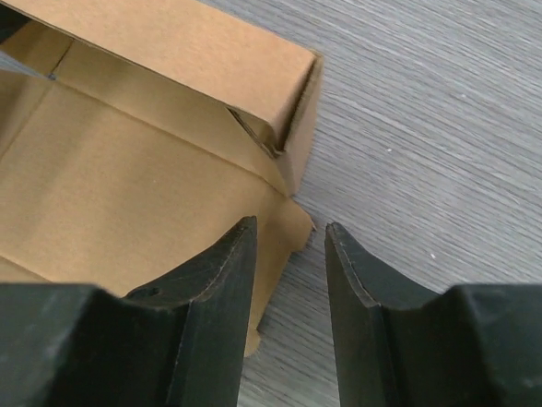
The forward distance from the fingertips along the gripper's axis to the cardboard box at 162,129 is 4.6cm.
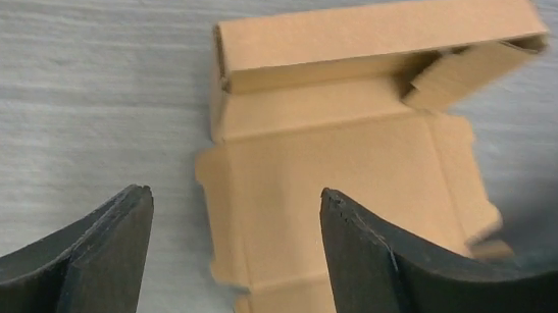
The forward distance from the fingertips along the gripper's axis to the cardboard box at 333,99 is 8.1cm.
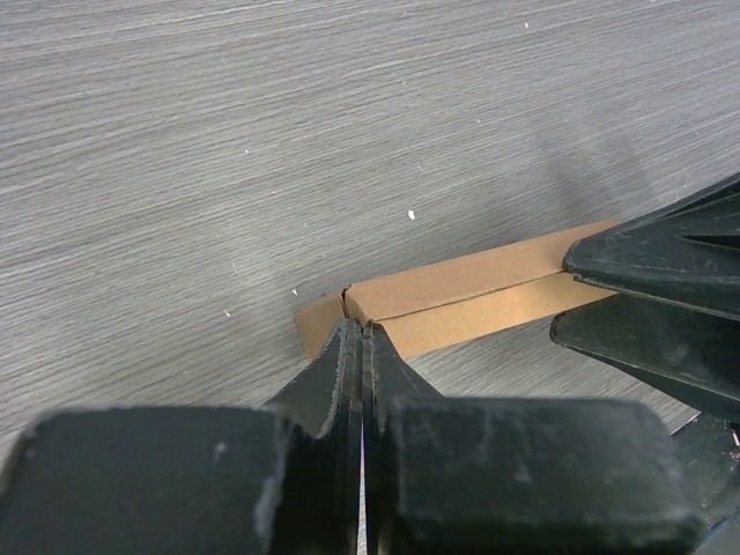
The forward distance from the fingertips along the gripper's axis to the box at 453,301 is 0.9cm.
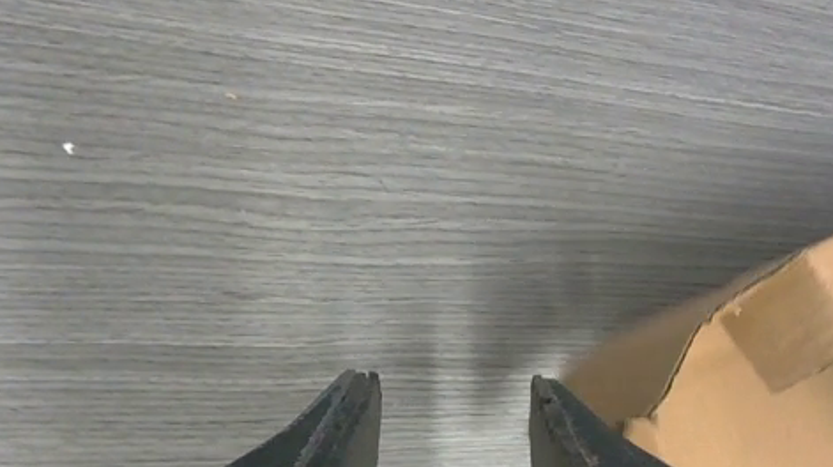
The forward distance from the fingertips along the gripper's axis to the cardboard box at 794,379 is 0.7cm.
